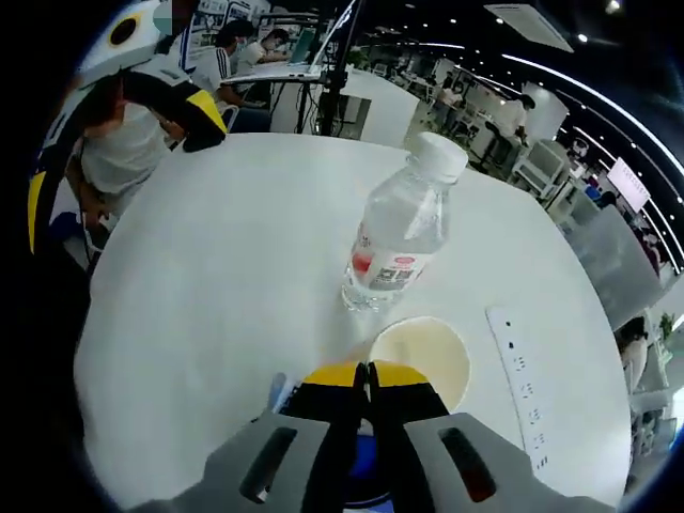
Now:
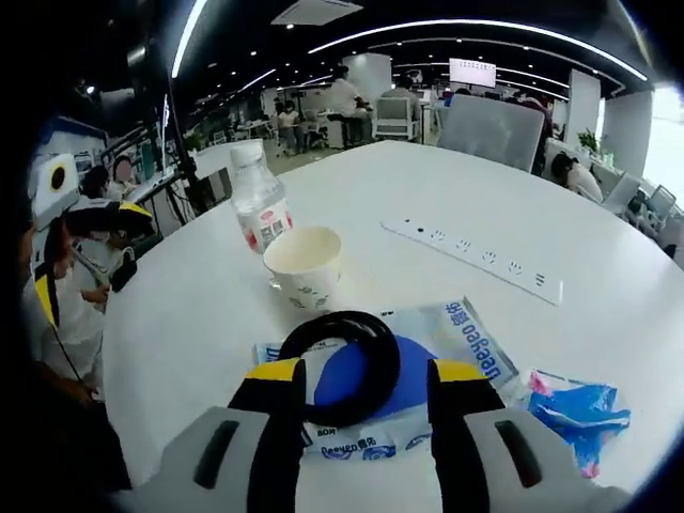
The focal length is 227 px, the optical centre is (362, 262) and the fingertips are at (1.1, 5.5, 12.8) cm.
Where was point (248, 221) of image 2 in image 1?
[376, 247]
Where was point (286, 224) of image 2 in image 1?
[414, 276]
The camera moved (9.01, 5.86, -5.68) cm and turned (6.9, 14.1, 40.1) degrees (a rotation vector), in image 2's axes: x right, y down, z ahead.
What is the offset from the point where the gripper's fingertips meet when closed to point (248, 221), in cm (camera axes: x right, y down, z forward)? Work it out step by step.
Same point in image 1: (376, 247)
Lens distortion: too large to triangulate
Depth ~ 21.4 cm
Right of the camera ~ -11.9 cm
Down from the camera ~ -4.3 cm
From the fingertips = (right, down, depth) - fingertips = (-11.9, -4.3, 21.4) - (1.1, 5.5, 12.8) = (-13.0, -9.8, 8.6) cm
If I closed now, would that point be between the fingertips? no
